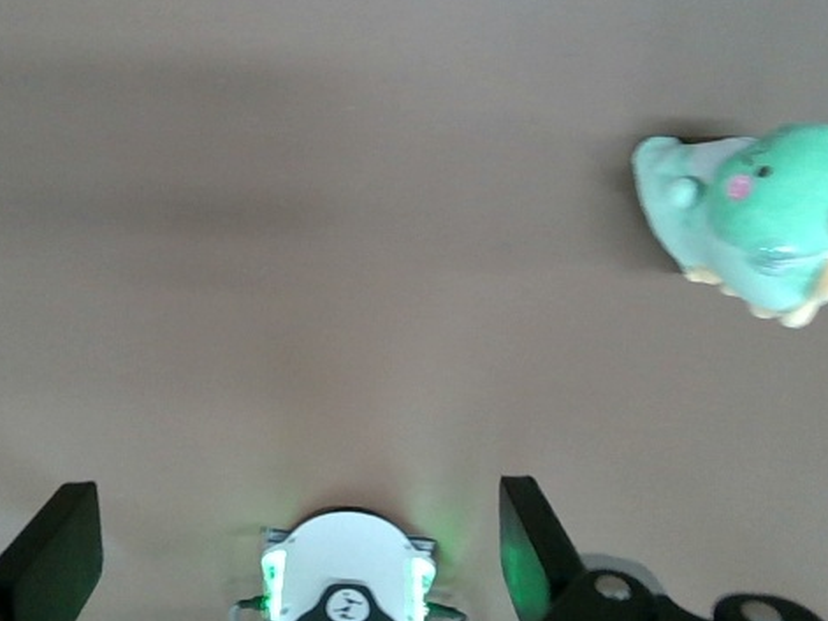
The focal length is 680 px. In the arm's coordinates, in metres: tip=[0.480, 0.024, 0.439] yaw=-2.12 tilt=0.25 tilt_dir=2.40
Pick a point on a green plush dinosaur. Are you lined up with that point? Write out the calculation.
Green plush dinosaur: pixel (770, 220)
Going straight down, the gripper lands at: (351, 127)
Error right in the picture ~ 0.267 m
Error up in the picture ~ -0.026 m
Picture right, in the arm's axes = (cos(yaw), sin(yaw)) = (cos(-2.12), sin(-2.12)) = (-0.522, -0.853)
Picture up, in the arm's axes = (-sin(yaw), cos(yaw)) = (0.853, -0.522)
Move = error right * picture right + error up * picture up = 0.267 * (-0.522, -0.853) + (-0.026) * (0.853, -0.522) = (-0.162, -0.214) m
Target = tip + move = (0.480, 0.024) + (-0.162, -0.214) = (0.318, -0.190) m
Length of the move = sqrt((-0.162)**2 + (-0.214)**2) = 0.268 m
Lined up (within 0.02 m)? 0.268 >= 0.02, so no
